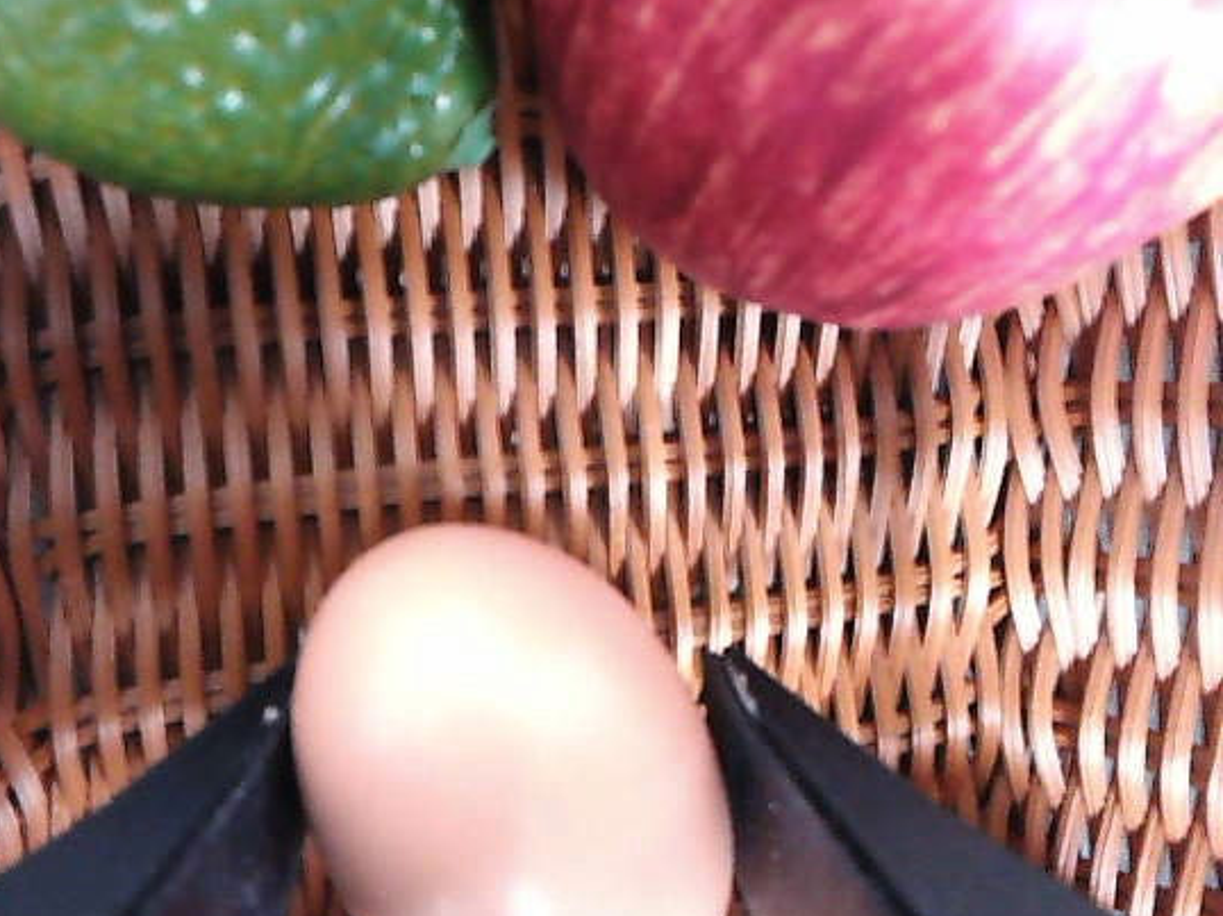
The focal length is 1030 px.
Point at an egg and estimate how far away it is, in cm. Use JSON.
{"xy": [503, 748], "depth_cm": 9.9}
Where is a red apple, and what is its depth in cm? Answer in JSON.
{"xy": [883, 107], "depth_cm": 6.8}
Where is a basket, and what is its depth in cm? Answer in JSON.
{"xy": [94, 426], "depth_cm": 12.6}
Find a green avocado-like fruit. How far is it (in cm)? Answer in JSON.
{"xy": [276, 48], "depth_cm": 8.2}
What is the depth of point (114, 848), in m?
0.08
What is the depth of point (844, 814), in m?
0.09
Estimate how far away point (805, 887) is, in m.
0.09
